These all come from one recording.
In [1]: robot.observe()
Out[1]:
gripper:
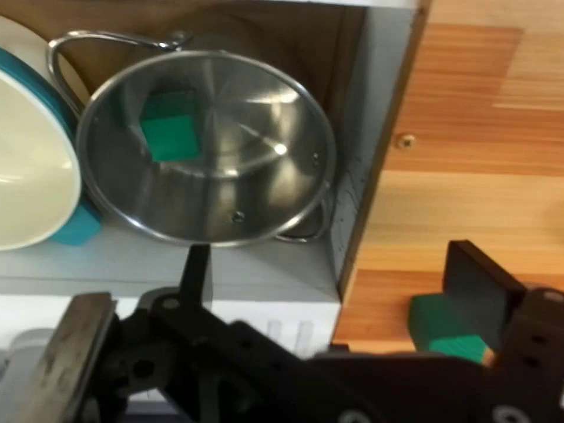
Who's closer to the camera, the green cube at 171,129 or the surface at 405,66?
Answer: The surface at 405,66
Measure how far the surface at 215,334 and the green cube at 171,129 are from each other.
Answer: 6.4 inches
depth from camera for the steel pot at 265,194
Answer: 10.4 inches
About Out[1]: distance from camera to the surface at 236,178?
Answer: 10.7 inches
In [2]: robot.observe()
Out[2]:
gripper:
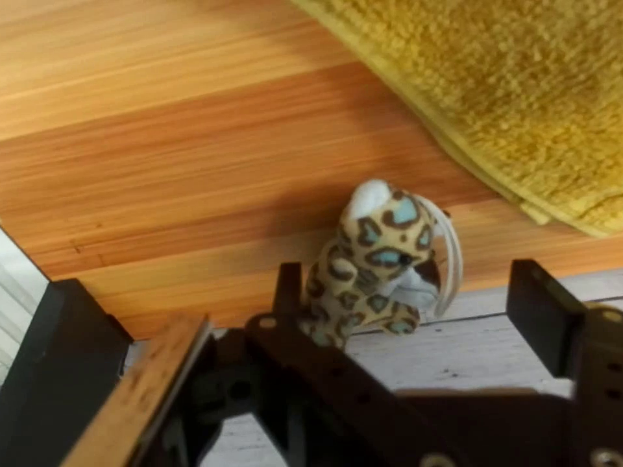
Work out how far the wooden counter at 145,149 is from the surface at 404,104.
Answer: 3.2 inches
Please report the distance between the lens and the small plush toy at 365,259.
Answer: 5.6 inches
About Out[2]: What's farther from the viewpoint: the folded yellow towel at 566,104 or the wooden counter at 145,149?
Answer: The wooden counter
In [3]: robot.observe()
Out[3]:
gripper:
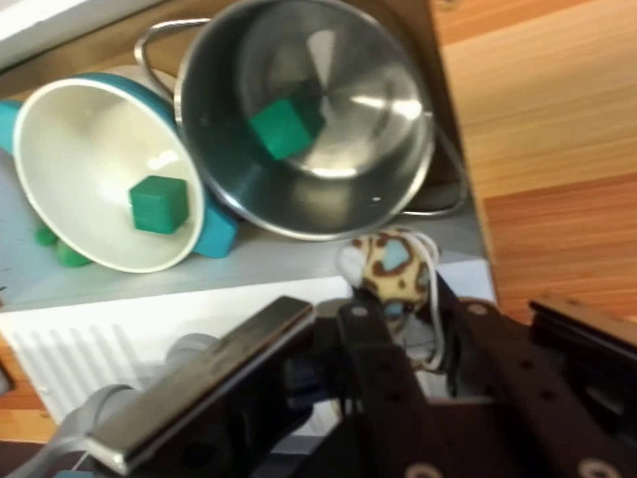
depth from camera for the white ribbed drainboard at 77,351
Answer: 12.6 inches
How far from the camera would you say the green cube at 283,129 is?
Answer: 10.8 inches
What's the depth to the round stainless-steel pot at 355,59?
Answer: 10.3 inches
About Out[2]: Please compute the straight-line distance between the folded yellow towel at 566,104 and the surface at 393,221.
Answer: 2.2 inches
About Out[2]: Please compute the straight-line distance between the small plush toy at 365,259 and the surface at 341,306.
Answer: 0.8 inches
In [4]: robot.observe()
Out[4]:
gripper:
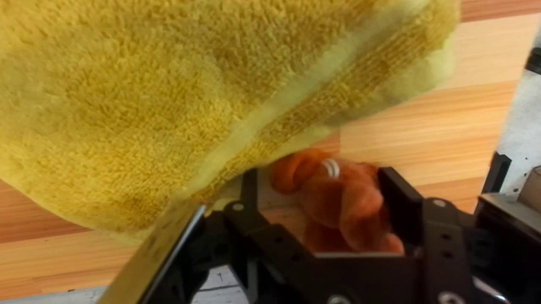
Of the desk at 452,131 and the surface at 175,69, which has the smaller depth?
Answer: The surface at 175,69
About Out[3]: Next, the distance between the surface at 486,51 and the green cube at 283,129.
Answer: 5.1 inches
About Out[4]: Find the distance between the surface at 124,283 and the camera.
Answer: 3.2 inches
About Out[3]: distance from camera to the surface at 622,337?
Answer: 4.4 inches
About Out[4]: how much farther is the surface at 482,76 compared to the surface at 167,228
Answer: 1.5 inches
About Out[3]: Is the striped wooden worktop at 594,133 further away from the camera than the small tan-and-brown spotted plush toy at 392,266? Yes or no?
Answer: Yes
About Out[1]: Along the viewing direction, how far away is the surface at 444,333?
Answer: 8.6 inches
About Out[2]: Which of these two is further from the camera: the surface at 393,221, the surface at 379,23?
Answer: The surface at 393,221
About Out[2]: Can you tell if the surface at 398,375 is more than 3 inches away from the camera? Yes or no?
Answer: Yes
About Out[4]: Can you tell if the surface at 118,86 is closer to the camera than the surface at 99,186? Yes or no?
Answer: Yes
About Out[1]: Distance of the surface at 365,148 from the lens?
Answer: 8.1 inches
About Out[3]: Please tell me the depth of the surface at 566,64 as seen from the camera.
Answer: 6.5 inches
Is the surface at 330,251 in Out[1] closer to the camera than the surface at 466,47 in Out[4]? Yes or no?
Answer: No
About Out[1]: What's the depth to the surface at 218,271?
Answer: 9.7 inches
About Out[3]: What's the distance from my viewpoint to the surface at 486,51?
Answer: 6.7 inches
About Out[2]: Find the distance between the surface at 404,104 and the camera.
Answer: 5.5 inches
